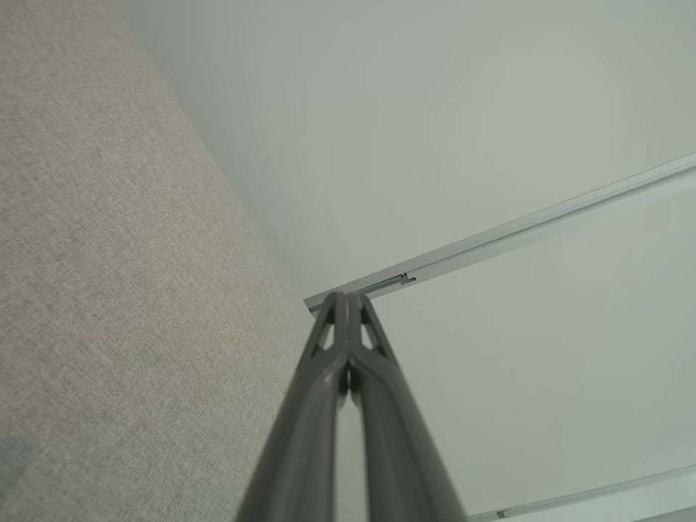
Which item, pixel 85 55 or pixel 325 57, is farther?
pixel 325 57

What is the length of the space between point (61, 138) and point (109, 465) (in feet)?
0.605

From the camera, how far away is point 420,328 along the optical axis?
0.858m

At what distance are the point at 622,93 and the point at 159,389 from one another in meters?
0.756

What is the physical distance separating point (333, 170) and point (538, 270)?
0.479 meters

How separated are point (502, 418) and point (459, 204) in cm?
63.4

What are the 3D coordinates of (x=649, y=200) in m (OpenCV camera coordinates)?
(0.549, -0.110, 0.629)

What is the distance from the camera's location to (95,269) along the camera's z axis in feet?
0.650

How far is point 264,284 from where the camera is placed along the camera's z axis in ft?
1.243

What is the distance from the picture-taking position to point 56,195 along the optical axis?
19.2 centimetres

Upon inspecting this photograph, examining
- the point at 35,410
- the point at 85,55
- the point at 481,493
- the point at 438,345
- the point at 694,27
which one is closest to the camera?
the point at 35,410

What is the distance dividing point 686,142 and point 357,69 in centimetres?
58.2

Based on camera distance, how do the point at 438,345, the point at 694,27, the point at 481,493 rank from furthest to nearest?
the point at 481,493 → the point at 438,345 → the point at 694,27

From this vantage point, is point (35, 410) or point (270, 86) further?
point (270, 86)

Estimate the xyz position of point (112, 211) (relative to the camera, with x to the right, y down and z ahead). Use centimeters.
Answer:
(-14.9, -3.1, 22.6)

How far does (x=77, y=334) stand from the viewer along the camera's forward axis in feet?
0.576

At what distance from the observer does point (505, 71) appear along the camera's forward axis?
1.868 feet

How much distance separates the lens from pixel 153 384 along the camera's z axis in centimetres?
20.5

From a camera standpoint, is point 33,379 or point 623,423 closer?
point 33,379

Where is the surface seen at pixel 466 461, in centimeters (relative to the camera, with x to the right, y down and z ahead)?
(34.9, 59.4, 105.7)

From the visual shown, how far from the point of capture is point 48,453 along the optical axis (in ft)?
0.485

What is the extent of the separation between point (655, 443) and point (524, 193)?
2.745ft

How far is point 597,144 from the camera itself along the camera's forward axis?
1.997 feet
